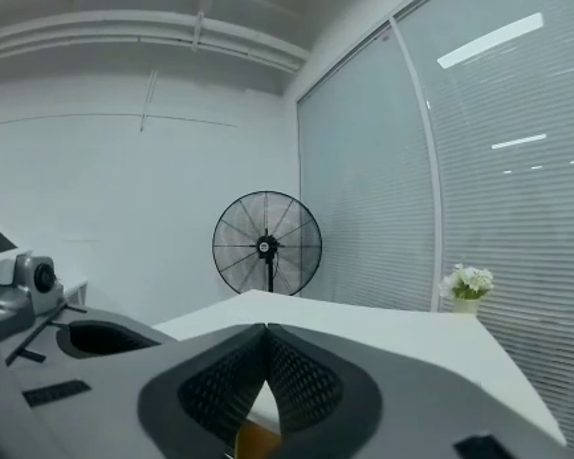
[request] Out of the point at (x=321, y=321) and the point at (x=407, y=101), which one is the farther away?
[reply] The point at (x=407, y=101)
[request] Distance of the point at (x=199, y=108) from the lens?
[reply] Roughly 5 feet
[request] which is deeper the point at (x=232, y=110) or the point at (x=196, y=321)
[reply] The point at (x=232, y=110)
